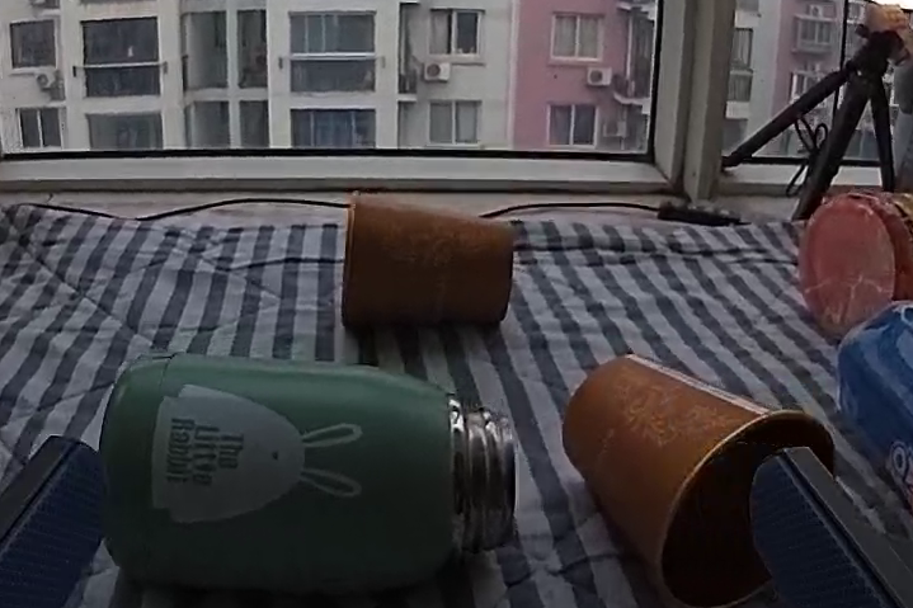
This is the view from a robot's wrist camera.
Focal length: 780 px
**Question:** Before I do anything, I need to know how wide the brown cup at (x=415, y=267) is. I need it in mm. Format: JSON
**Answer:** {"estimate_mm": 59}

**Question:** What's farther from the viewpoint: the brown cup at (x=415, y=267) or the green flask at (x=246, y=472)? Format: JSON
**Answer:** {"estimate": "brown cup"}

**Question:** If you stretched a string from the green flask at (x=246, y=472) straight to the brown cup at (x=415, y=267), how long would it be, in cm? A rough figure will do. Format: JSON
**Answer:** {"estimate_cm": 19}

